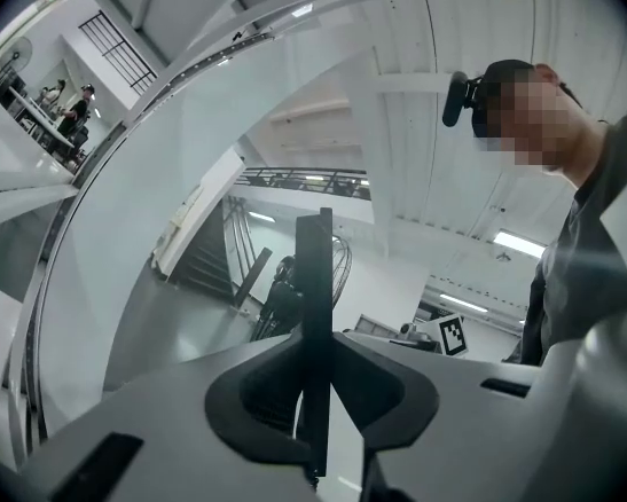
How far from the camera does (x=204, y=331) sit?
2.072 meters

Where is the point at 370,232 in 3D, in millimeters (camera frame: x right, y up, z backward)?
(1096, 359, -3209)

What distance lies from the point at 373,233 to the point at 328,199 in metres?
1.053

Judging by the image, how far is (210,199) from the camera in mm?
2157

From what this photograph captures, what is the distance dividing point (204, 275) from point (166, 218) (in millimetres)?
2652

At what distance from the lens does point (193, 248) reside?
8.252 ft

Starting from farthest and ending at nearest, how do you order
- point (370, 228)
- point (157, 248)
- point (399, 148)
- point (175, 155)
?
point (370, 228) > point (157, 248) > point (399, 148) > point (175, 155)

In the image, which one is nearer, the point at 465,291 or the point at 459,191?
the point at 459,191

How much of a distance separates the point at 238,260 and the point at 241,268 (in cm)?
23.2

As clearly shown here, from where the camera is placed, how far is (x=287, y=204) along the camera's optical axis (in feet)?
11.457

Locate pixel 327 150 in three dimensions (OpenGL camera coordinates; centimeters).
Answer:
(39.6, 289.2, -454.8)

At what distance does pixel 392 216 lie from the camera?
2.617 m

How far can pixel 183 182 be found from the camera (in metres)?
0.385

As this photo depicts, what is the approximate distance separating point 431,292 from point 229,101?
4.643 metres

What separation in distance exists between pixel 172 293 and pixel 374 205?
9.783 ft

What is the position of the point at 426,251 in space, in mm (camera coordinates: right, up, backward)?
(2098, -21, -2879)

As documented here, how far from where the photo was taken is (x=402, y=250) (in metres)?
3.270

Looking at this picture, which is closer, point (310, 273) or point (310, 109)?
point (310, 273)

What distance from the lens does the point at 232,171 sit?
7.625 feet

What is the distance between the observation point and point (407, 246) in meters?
3.092

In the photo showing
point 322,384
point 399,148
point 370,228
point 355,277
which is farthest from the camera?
point 355,277

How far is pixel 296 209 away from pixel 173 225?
2.199 meters

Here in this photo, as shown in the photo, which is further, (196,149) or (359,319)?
(359,319)
